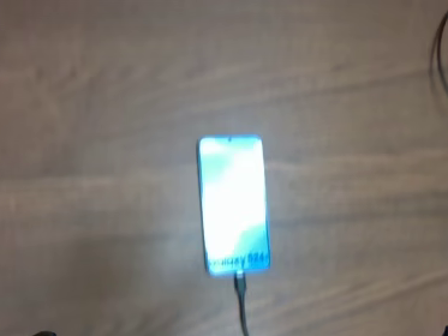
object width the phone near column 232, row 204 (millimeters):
77
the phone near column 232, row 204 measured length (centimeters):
16
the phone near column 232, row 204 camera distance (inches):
18
